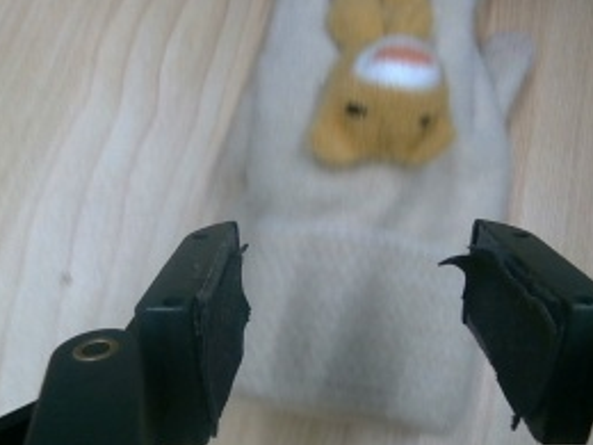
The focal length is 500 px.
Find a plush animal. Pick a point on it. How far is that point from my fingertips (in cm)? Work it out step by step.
Where the fingertips would meet: at (343, 248), depth: about 10.8 cm
Plush animal: at (384, 119), depth: about 13.8 cm
Forward = object depth - fingertip depth = 13.8 - 10.8 = 3.0 cm
Right of the fingertips: about 1.3 cm
Down from the fingertips: about -3.7 cm
Straight-line distance = sqrt(forward^2 + right^2 + down^2) = sqrt(3.0^2 + 1.3^2 + (-3.7)^2) = 4.9 cm
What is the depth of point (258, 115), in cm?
16.2
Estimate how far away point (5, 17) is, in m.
0.199
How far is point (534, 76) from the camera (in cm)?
20.9
